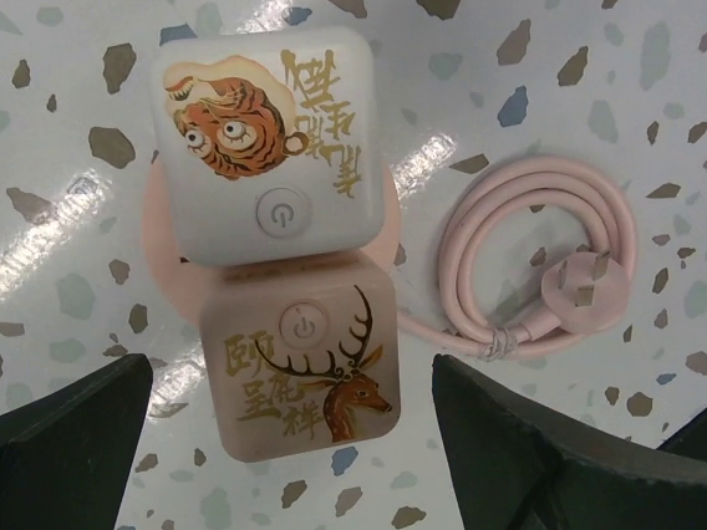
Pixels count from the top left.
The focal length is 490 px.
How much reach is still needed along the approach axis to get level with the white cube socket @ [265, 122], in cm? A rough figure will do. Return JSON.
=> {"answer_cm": 3}
